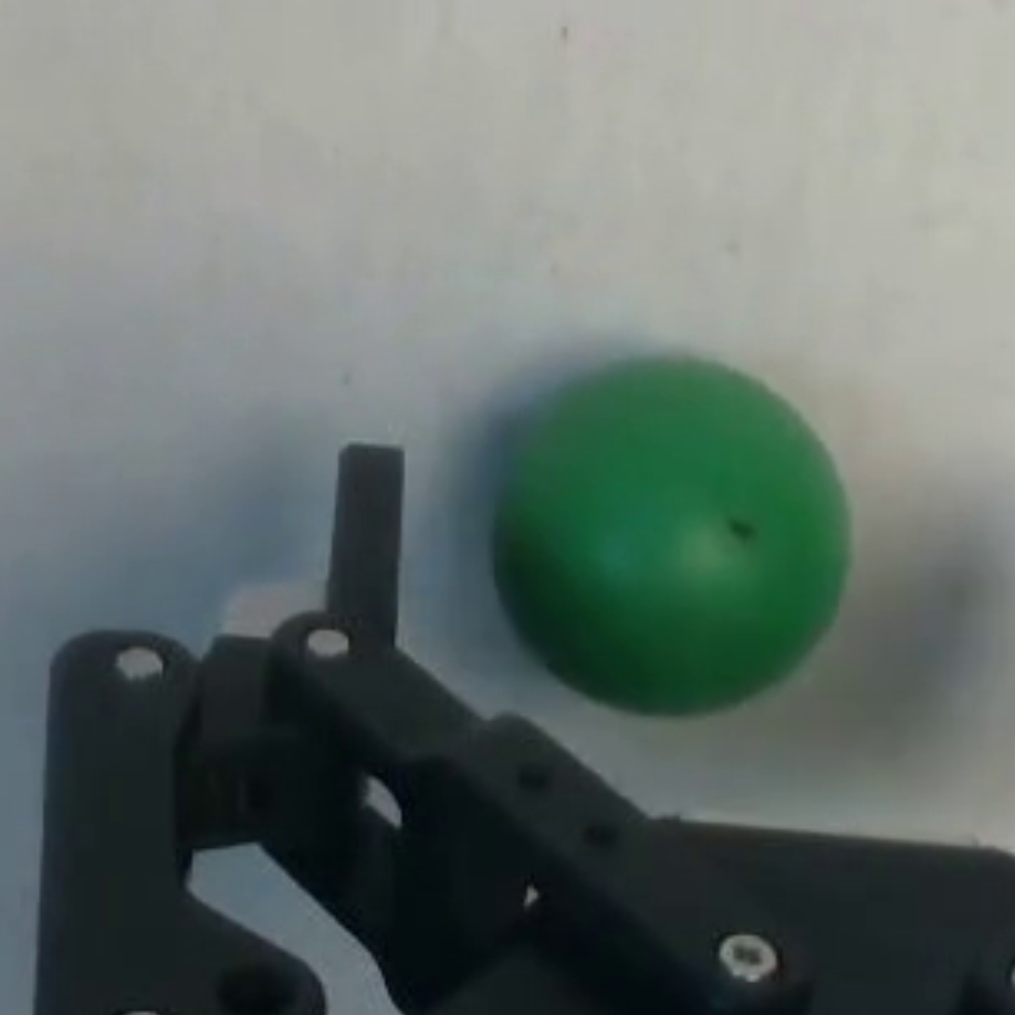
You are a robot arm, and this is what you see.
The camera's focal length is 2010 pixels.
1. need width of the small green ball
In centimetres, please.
approximately 4.1cm
